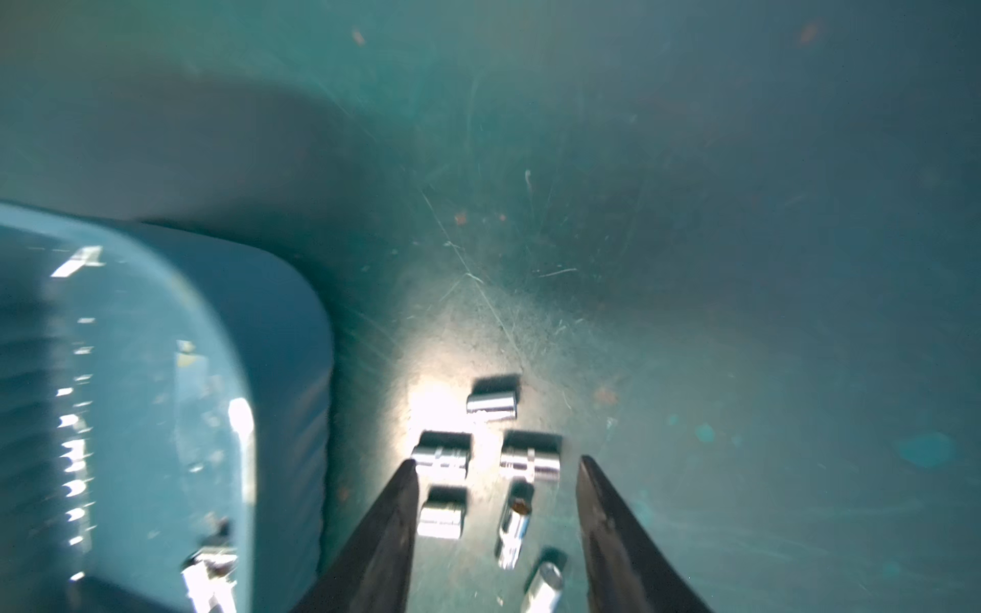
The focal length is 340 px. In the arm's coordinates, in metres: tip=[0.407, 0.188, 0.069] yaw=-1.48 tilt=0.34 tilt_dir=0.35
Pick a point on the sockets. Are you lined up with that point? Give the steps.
Sockets: pixel (491, 403)
Where the gripper would land: (501, 405)
Error right in the picture ≈ -0.005 m
Error up in the picture ≈ -0.001 m
Picture right, in the arm's axes = (cos(yaw), sin(yaw)) = (cos(-1.48), sin(-1.48)) = (0.091, -0.996)
Picture up, in the arm's axes = (-sin(yaw), cos(yaw)) = (0.996, 0.091)
Move = error right × picture right + error up × picture up = -0.005 × (0.091, -0.996) + (-0.001) × (0.996, 0.091) = (-0.001, 0.005) m
New position = tip + move = (0.407, 0.188) + (-0.001, 0.005) = (0.406, 0.193) m
Distance to move = √((-0.001)² + 0.005²) = 0.005 m
Lined up (within 0.02 m)? 0.005 < 0.02, so yes
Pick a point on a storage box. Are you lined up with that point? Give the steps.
Storage box: pixel (286, 339)
Where the gripper would land: (501, 405)
Error right in the picture ≈ -0.071 m
Error up in the picture ≈ 0.034 m
Picture right, in the arm's axes = (cos(yaw), sin(yaw)) = (cos(-1.48), sin(-1.48)) = (0.091, -0.996)
Picture up, in the arm's axes = (-sin(yaw), cos(yaw)) = (0.996, 0.091)
Move = error right × picture right + error up × picture up = -0.071 × (0.091, -0.996) + 0.034 × (0.996, 0.091) = (0.027, 0.074) m
New position = tip + move = (0.407, 0.188) + (0.027, 0.074) = (0.434, 0.262) m
Distance to move = √(0.027² + 0.074²) = 0.079 m
Lined up (within 0.02 m)? 0.079 ≥ 0.02, so no
